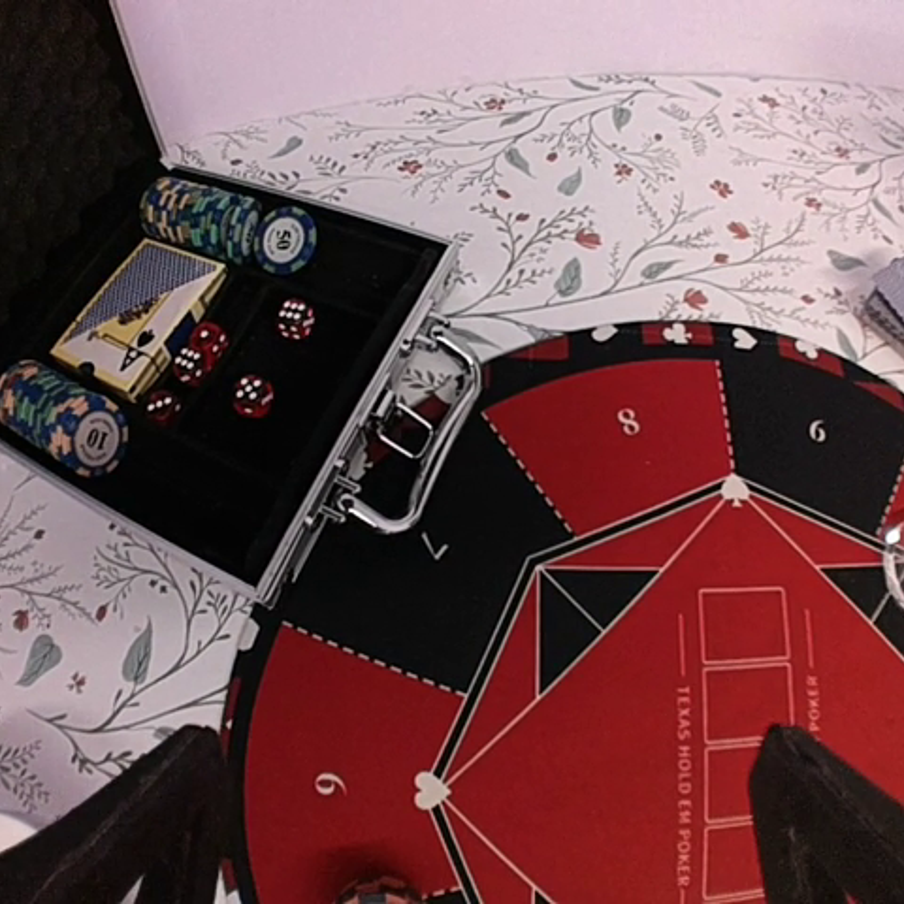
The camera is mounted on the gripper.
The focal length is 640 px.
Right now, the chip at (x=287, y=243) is 31.3 centimeters from the gripper tips.
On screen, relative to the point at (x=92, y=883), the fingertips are higher.
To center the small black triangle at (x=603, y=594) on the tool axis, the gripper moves 5.2 centimeters right and 9.6 centimeters down.
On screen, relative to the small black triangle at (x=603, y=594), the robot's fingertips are lower.
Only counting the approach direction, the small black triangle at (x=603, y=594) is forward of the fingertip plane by 16.4 centimeters.
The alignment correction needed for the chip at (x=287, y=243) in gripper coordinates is 11.4 centimeters left and 4.4 centimeters up.
